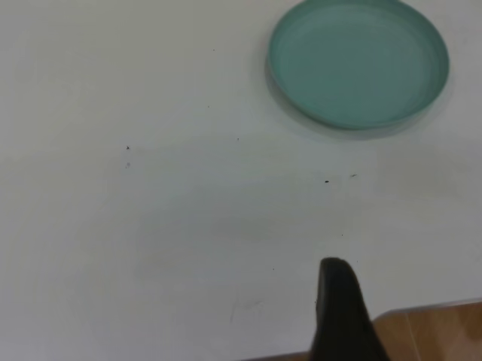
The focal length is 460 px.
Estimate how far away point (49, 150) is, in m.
0.491
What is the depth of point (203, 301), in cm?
41.9
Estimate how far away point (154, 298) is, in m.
0.421
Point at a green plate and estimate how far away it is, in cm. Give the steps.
Pixel: (360, 64)
Endpoints: (269, 64), (448, 64)
Size in the image = 448 - 269 = 179 px
Actual size ~ 20.0 cm
Distance = focal length * actual size / size in the image = 460 * 20.0 / 179 = 51.4 cm
